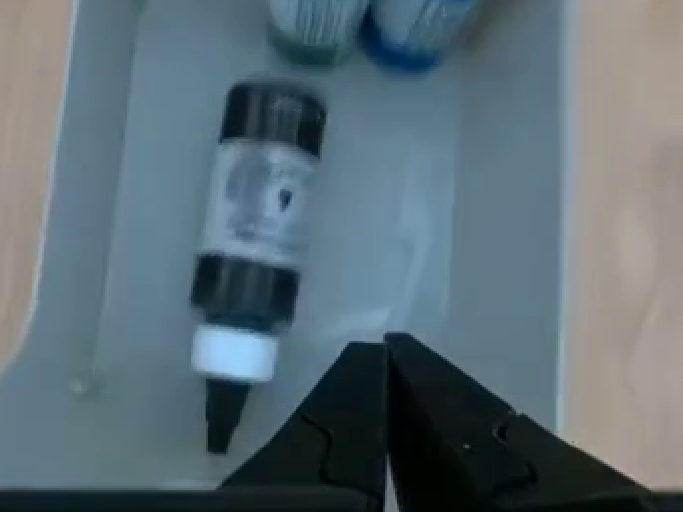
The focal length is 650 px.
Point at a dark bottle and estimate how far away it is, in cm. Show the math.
Position in the image: (245, 286)
Edges: (214, 450), (283, 84)
Apparent size = √((283 − 214)² + (450 − 84)²) = 372 px
Physical size ≈ 11.7 cm
Distance from the camera = focal length × physical size ÷ apparent size = 650 × 11.7 ÷ 372 = 20.4 cm
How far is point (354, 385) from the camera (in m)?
0.083
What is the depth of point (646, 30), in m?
0.255
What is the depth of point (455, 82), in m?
0.240
